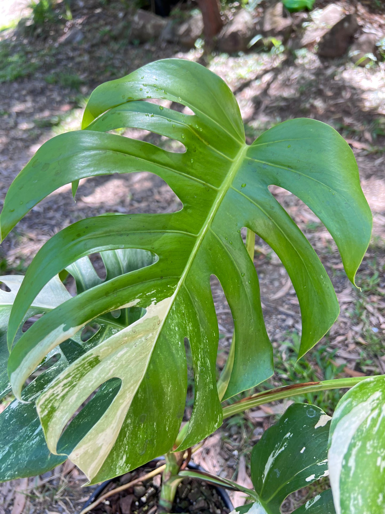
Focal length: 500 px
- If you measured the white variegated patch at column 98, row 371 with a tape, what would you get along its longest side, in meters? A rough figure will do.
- 0.17m.
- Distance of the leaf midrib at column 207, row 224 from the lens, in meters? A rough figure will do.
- 0.53m.
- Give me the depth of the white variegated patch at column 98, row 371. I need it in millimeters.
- 440mm.
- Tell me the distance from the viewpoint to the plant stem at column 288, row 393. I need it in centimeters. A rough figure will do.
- 55cm.
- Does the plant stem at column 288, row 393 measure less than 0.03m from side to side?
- Yes.
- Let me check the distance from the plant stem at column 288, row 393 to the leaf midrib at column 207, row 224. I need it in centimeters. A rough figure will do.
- 21cm.
